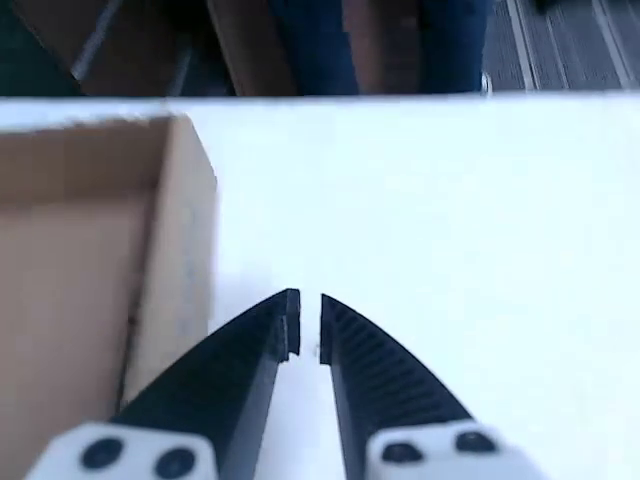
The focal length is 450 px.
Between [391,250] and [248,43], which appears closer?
[391,250]

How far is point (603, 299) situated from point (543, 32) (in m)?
1.61

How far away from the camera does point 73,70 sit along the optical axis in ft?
3.50

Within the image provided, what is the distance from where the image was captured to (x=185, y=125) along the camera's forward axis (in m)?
0.18

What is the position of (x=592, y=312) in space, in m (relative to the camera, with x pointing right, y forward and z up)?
(0.105, 0.182, -0.029)

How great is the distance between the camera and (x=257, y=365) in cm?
10.4

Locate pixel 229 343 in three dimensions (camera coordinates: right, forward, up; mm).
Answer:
(-25, 112, -25)

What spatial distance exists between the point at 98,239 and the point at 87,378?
6.7 cm

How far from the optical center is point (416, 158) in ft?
0.76

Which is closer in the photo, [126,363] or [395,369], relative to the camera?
[395,369]

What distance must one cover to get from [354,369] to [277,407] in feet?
0.26

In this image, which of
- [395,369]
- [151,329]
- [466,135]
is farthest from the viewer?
[466,135]

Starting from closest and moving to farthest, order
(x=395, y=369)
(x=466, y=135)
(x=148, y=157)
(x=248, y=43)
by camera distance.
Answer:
(x=395, y=369), (x=148, y=157), (x=466, y=135), (x=248, y=43)

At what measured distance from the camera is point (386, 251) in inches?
8.02

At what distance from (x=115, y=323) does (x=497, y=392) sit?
15.8cm

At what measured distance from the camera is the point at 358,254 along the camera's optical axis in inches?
8.05

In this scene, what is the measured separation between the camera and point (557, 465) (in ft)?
0.51

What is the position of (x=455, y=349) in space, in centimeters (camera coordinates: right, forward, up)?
(5.0, 17.8, -4.3)

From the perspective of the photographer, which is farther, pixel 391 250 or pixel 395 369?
pixel 391 250

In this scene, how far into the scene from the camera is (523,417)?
0.538ft

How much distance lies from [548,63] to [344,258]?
150.8cm

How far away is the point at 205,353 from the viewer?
0.11 m

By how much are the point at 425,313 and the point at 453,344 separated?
0.65 inches
